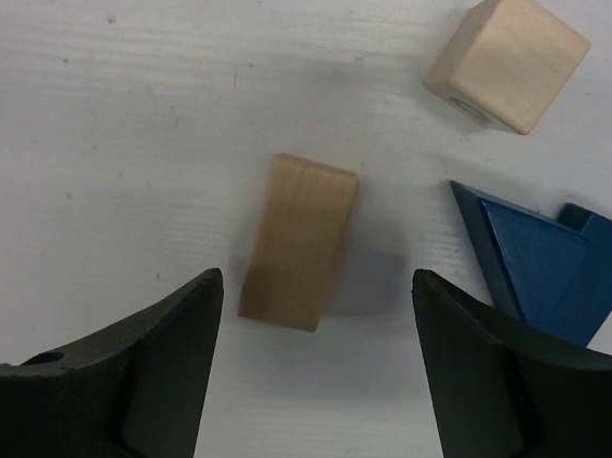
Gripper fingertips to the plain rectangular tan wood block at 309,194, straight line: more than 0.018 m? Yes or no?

Yes

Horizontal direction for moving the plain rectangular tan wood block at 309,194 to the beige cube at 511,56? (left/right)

Right

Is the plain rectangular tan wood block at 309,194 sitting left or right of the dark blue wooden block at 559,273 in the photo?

Left

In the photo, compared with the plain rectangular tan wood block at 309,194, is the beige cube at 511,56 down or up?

Up

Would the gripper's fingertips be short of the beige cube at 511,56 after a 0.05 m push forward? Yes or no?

No

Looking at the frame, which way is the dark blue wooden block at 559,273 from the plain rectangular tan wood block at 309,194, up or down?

Down

